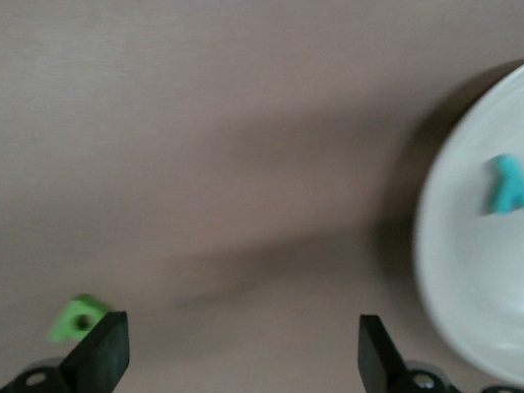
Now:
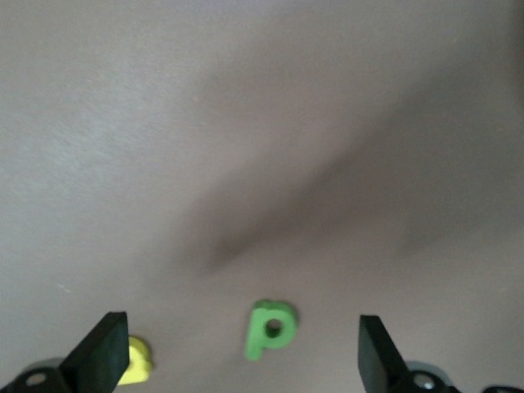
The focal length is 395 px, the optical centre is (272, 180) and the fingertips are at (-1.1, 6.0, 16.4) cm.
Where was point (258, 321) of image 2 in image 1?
[71, 311]
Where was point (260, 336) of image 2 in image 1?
[67, 324]
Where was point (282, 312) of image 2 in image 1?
[95, 313]
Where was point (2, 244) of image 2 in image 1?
out of view
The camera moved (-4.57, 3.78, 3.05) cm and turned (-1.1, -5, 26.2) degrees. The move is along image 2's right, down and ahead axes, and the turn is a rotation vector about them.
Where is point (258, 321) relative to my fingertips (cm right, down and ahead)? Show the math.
In image 1: (71, 311)
Lens distortion: small
With the camera's turn undone = (71, 311) rotated by (1.1, 5, -26.2) degrees = (185, 363)
Parallax in x = 185 - 258 = -73 px
Pixels from centre = 185 - 272 = -87 px
Depth = (focal length × move right - pixels from centre × move ahead) / parallax = (395 × (-4.57) - (-87) × 3.05) / (-73) = (-1805.15 - (-265.35)) / (-73) = -1539.8 / (-73) = 21.1 cm
Right of the camera = (x - centre x) × depth / focal length = (258 - 272) × 21.1 / 395 = -0.7 cm
Down from the camera = (y - centre y) × depth / focal length = (321 - 180) × 21.1 / 395 = 7.5 cm
From the fingertips = (right, down, depth) - fingertips = (-0.7, 7.5, 21.1) - (-1.1, 6.0, 16.4) = (0.4, 1.5, 4.7) cm
Would closing now pinch that exact spot? no
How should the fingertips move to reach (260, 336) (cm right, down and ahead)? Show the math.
In image 1: (67, 324)
Lens distortion: small
With the camera's turn undone = (67, 324) rotated by (1.1, 5, -26.2) degrees = (187, 376)
Parallax in x = 187 - 260 = -73 px
Pixels from centre = 187 - 272 = -85 px
Depth = (focal length × move right - pixels from centre × move ahead) / parallax = (395 × (-4.57) - (-85) × 3.05) / (-73) = (-1805.15 - (-259.25)) / (-73) = -1545.9 / (-73) = 21.2 cm
Right of the camera = (x - centre x) × depth / focal length = (260 - 272) × 21.2 / 395 = -0.6 cm
Down from the camera = (y - centre y) × depth / focal length = (336 - 180) × 21.2 / 395 = 8.4 cm
From the fingertips = (right, down, depth) - fingertips = (-0.6, 8.4, 21.2) - (-1.1, 6.0, 16.4) = (0.5, 2.4, 4.8) cm
Would closing now pinch that exact spot? no
